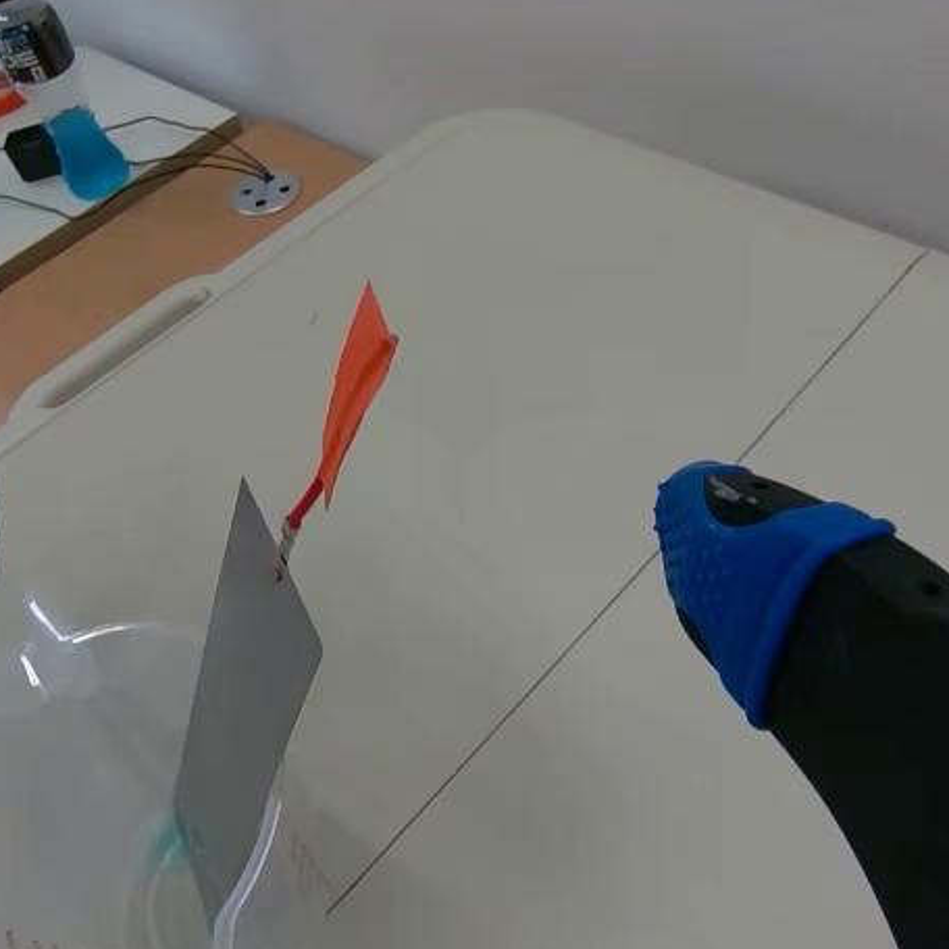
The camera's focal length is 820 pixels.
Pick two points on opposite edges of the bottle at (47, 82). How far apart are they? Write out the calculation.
Physical size: about 6.0 cm
Opposite edges: (24, 94), (76, 68)
Size in pixels = sqrt((76 - 24)^2 + (94 - 68)^2) = 58 px
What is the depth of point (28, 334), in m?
0.788
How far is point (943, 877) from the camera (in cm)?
6.8
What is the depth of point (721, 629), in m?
0.099
